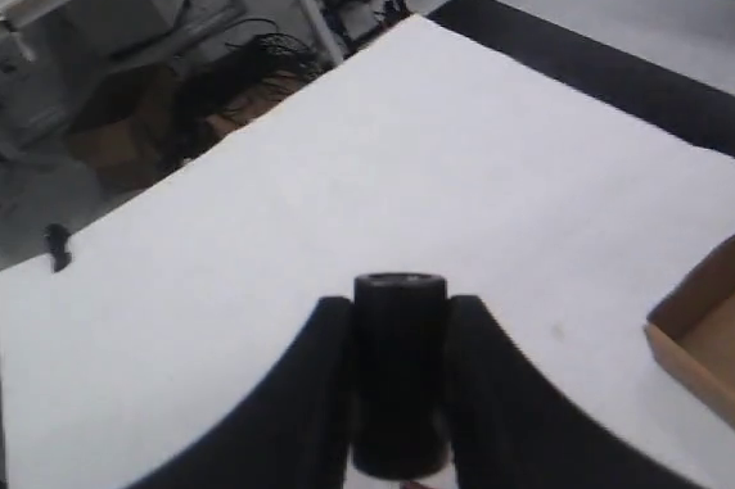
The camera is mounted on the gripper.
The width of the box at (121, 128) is 0.30 m.
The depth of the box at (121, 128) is 1.94 m.
